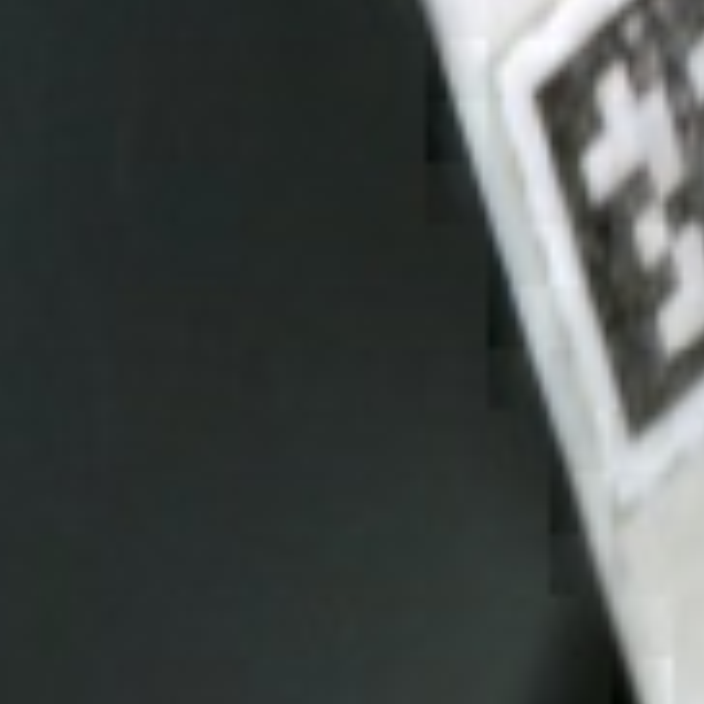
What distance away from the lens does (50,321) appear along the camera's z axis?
0.136 meters

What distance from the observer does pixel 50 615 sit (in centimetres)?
14.0

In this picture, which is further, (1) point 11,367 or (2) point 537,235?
(1) point 11,367

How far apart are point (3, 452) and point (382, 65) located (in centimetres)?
4.9

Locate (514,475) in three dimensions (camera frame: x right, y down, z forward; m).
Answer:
(0.019, 0.008, 0.138)

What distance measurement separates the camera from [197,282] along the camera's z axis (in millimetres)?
135

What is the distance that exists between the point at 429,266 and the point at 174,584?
0.036 m

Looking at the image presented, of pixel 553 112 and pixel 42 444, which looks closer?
pixel 553 112

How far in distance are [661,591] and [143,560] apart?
2.37 inches

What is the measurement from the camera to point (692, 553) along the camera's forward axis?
0.107 metres

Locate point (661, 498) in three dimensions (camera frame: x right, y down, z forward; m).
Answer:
(0.027, 0.007, 0.107)

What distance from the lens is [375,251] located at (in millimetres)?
135

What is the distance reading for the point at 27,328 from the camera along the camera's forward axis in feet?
0.446

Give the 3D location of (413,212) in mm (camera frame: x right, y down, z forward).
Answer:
(7, -9, 134)

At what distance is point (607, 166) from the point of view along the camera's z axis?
4.07 inches

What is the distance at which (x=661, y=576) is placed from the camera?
4.23 inches

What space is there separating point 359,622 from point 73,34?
0.049 metres

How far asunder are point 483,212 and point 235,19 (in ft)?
0.097

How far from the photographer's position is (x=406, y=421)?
5.41 inches
